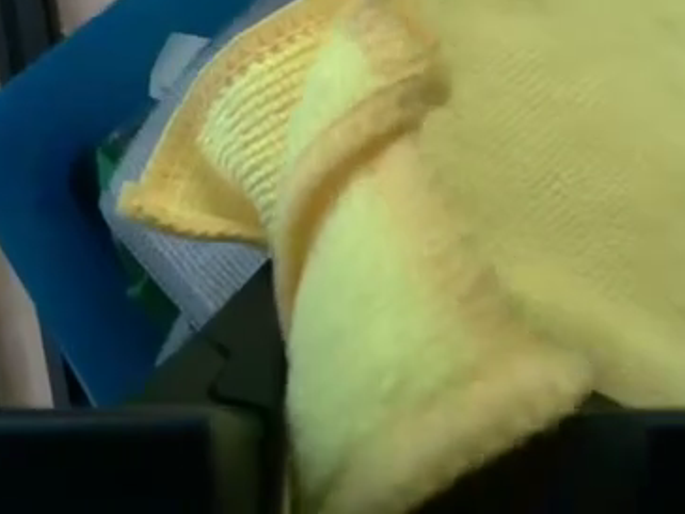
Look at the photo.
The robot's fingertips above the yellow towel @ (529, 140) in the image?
No.
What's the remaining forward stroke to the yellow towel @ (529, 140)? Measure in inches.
1.0 in along the approach axis.
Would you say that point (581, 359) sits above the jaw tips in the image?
No.
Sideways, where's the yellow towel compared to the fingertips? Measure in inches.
It comes to 1.7 in to the right.
